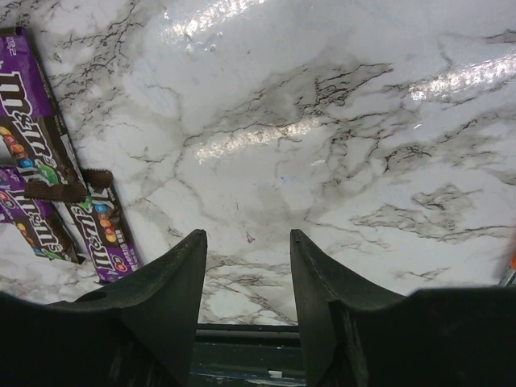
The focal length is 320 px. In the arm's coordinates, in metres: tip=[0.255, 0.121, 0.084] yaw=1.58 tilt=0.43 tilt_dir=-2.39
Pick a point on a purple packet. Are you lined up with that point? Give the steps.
Purple packet: at (99, 218)
Spot straight below the gripper: (282, 169)
Offset right in the picture ≈ -0.154 m
Offset up in the picture ≈ -0.061 m
Picture right, in the arm's axes = (cos(yaw), sin(yaw)) = (cos(1.58), sin(1.58)) = (-0.009, 1.000)
Picture up, in the arm's axes = (-sin(yaw), cos(yaw)) = (-1.000, -0.009)
Move = offset right × picture right + offset up × picture up = -0.154 × (-0.009, 1.000) + (-0.061) × (-1.000, -0.009) = (0.062, -0.153) m
Target = tip + move = (0.255, 0.121) + (0.062, -0.153) = (0.317, -0.032) m
Distance to move = √(0.062² + (-0.153)²) = 0.165 m
Lined up (within 0.02 m)? 0.165 ≥ 0.02, so no
